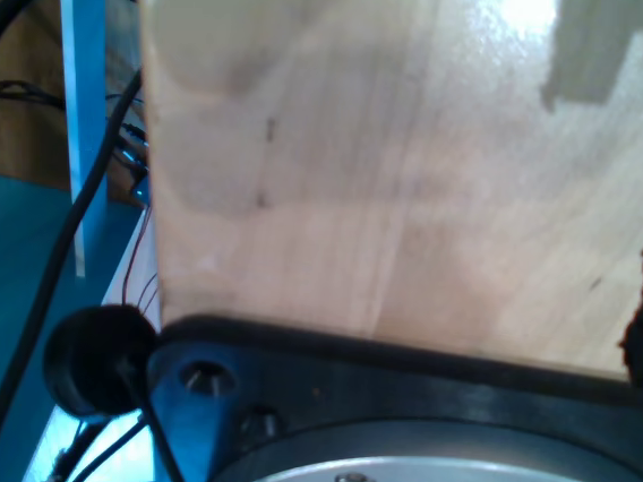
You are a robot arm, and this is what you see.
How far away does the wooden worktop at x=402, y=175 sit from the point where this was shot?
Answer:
That's 10.8 cm.
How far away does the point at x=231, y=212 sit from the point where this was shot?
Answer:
That's 11.5 cm.
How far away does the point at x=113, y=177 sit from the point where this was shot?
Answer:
That's 108.2 cm.
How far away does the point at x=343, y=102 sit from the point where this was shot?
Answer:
That's 10.0 cm.
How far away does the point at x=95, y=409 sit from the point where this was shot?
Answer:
That's 14.0 cm.
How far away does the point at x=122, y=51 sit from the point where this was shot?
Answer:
That's 90.1 cm.
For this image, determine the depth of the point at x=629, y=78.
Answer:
The point at x=629, y=78 sits about 9.4 cm away.
